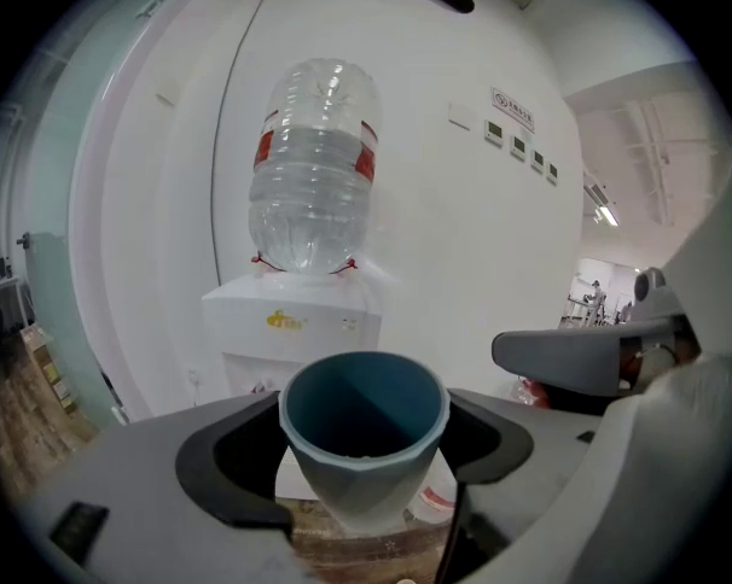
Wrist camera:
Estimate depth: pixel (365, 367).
approx. 9.5 centimeters
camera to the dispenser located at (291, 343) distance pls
approx. 26.9 centimeters
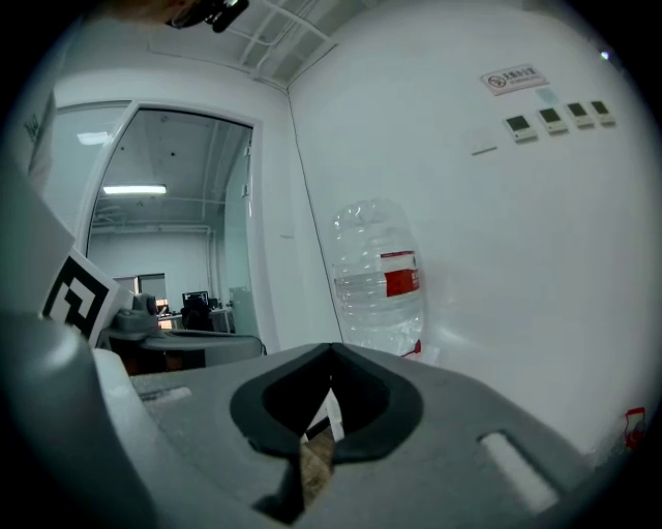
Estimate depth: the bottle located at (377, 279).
approx. 36.0 centimeters
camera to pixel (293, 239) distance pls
approx. 98.4 centimeters
